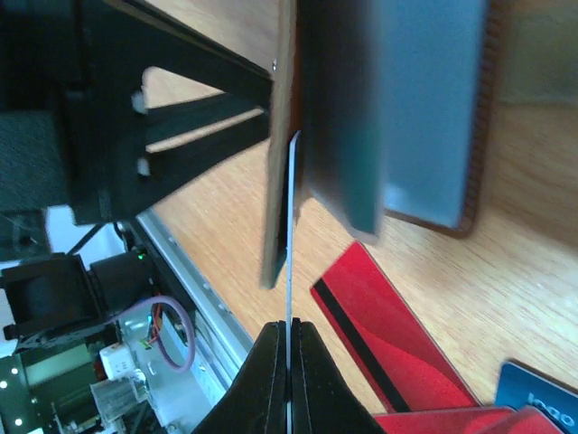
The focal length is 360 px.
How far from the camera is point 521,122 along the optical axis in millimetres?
94

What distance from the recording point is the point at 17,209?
90 millimetres

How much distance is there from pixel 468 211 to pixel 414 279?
0.037 meters

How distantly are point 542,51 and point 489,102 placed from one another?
0.016 meters

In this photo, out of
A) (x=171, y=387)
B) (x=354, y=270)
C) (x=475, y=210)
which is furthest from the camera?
(x=171, y=387)

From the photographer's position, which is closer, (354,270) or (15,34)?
(15,34)

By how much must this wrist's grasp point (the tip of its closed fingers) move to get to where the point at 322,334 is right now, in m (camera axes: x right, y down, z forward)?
(0.020, 0.032, 0.100)

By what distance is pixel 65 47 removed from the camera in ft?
0.282

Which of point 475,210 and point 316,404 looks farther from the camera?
point 475,210

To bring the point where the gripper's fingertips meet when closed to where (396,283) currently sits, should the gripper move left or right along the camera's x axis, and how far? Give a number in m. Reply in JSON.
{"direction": "right", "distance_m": 0.044}

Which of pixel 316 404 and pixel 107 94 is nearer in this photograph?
pixel 316 404

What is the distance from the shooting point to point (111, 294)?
0.374m

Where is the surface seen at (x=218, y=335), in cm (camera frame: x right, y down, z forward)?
(-6.3, 11.1, 32.5)

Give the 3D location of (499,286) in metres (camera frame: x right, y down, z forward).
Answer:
(0.067, 0.023, 0.111)

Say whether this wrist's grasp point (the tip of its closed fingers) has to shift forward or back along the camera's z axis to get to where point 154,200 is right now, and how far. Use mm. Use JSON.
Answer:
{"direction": "forward", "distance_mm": 27}

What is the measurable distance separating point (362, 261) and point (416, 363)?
1.86 inches

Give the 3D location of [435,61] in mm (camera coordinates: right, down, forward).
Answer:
(43, -44, 102)

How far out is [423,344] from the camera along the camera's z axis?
5.56 inches

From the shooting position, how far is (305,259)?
189 millimetres

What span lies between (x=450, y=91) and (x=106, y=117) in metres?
0.099

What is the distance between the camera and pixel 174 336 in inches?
16.90

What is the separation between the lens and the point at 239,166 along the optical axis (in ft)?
0.714

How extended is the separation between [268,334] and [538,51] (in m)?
0.096

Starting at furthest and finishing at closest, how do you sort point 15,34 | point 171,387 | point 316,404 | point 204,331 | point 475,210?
point 171,387 > point 204,331 > point 475,210 > point 15,34 > point 316,404

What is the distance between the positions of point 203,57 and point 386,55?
0.055m

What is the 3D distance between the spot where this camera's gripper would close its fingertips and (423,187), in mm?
66

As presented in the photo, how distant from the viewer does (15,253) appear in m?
0.095
